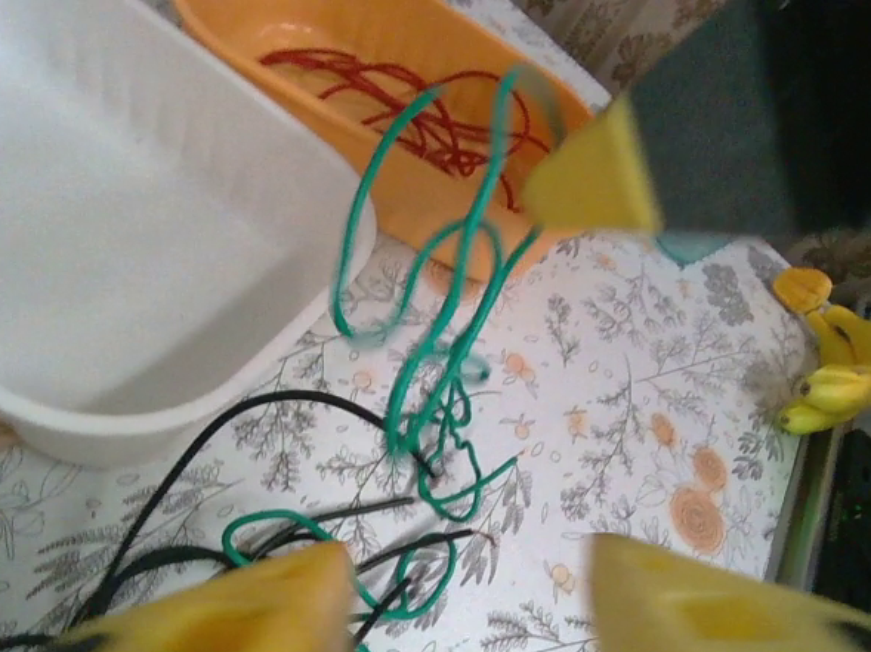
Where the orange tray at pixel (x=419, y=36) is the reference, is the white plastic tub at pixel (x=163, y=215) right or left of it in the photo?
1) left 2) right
1
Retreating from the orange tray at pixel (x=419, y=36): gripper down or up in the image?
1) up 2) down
2
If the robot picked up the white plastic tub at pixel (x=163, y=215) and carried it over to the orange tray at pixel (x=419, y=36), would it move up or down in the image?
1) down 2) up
2
